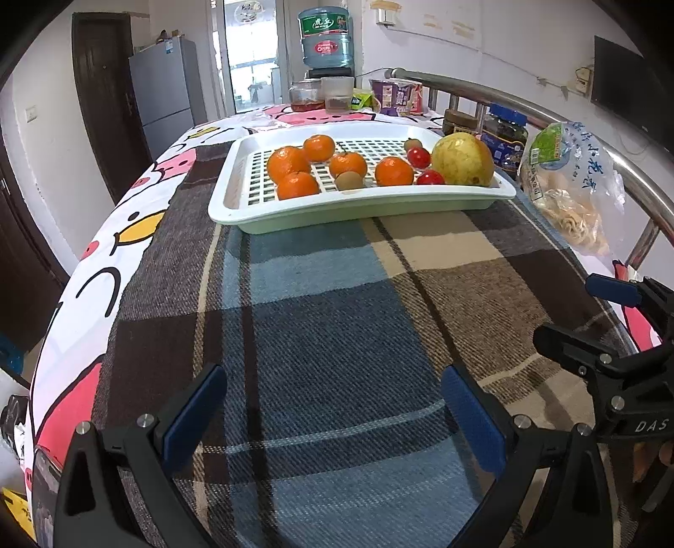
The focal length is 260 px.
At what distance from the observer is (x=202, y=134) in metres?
0.534

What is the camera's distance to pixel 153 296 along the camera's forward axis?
0.171 meters

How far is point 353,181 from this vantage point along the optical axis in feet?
0.718

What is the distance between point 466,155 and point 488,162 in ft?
0.090

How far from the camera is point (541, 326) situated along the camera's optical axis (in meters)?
0.103

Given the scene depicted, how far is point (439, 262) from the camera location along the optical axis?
18.9cm

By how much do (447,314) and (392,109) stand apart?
0.629 meters

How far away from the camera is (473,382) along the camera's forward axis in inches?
3.38

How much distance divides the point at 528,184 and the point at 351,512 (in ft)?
1.298

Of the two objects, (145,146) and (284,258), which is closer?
(284,258)

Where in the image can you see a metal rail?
[548, 114]

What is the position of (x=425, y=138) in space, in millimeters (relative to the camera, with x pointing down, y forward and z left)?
(-250, 354, -152)

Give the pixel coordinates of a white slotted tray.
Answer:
[236, 207]

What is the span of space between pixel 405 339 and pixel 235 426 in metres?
0.108

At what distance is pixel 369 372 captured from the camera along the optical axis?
0.134 m

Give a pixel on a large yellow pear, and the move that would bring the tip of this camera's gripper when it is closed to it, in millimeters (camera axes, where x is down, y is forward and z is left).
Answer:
[462, 158], offset (-162, 74, -126)

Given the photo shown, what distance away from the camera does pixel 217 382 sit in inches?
3.88

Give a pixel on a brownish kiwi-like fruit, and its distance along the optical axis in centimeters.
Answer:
(350,181), 21.9 centimeters

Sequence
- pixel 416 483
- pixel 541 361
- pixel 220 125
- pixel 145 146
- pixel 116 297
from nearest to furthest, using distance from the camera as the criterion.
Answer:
pixel 416 483 < pixel 541 361 < pixel 116 297 < pixel 220 125 < pixel 145 146

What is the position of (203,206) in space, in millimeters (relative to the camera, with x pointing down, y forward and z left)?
(-96, 259, 148)

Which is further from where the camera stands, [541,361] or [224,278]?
[224,278]
